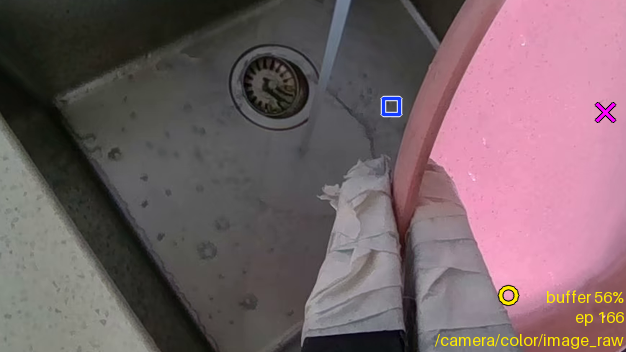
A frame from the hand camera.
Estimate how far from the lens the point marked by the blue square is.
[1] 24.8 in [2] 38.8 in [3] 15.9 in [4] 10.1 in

[1]

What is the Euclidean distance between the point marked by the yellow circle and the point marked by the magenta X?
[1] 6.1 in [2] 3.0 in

[2]

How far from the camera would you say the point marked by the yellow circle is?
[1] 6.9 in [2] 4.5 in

[1]

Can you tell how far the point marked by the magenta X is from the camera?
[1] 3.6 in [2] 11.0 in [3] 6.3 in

[3]

